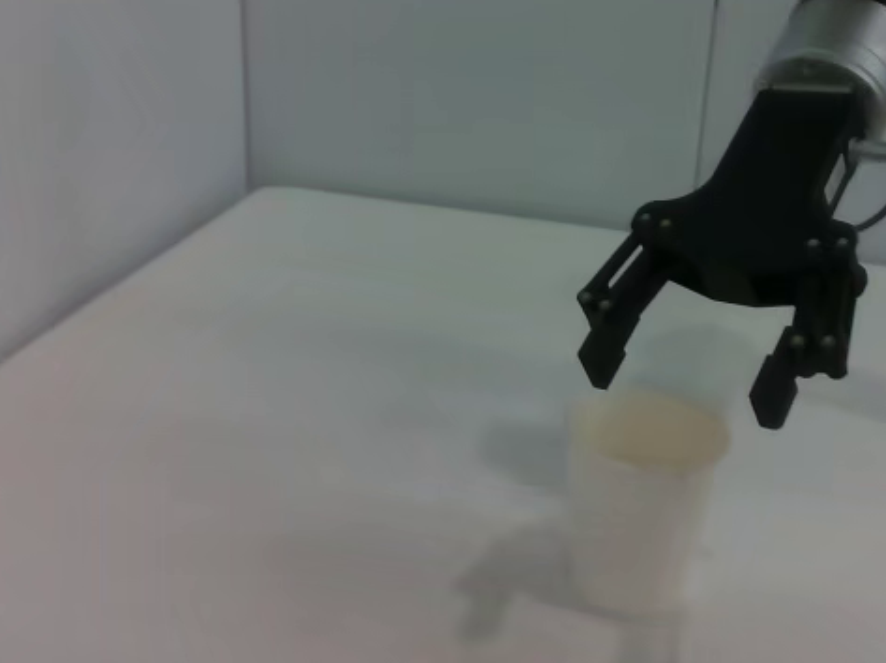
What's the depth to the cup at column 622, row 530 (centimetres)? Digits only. 46.8
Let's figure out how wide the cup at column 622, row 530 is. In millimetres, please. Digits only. 56
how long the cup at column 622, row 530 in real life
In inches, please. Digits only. 3.7
